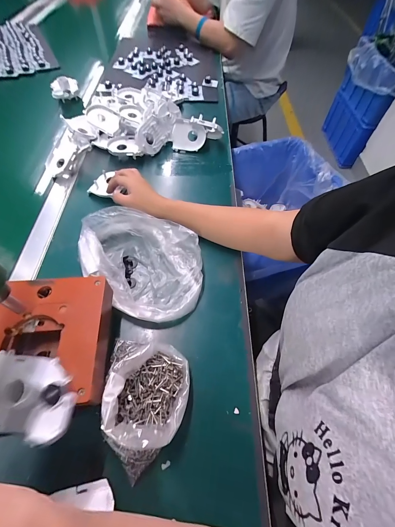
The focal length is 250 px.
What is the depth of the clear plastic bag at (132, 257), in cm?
40.4
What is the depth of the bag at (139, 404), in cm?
30.4
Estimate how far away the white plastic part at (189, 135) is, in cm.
60.0
